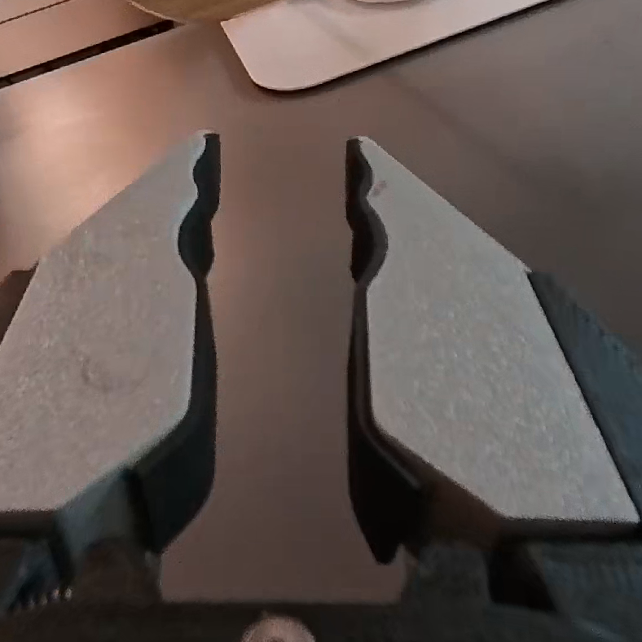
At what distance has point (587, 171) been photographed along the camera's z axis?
0.247 m

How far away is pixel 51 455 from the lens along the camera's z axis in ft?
0.233

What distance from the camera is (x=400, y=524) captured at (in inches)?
3.12

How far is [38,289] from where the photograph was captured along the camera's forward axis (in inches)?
3.48

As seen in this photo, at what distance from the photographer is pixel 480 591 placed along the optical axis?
0.064m

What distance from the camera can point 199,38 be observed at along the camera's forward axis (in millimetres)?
376

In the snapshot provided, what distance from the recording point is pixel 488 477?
0.072 metres

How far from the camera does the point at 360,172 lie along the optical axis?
11.7 centimetres
